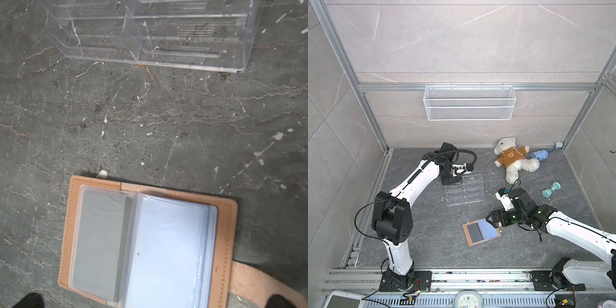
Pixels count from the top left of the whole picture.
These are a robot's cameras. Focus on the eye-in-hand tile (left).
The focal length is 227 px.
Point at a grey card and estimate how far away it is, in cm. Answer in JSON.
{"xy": [101, 242], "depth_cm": 20.8}
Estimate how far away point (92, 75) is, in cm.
24.0
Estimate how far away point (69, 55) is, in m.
0.257
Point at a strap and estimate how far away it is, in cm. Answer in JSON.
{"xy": [259, 281], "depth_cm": 15.4}
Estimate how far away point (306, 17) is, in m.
0.159
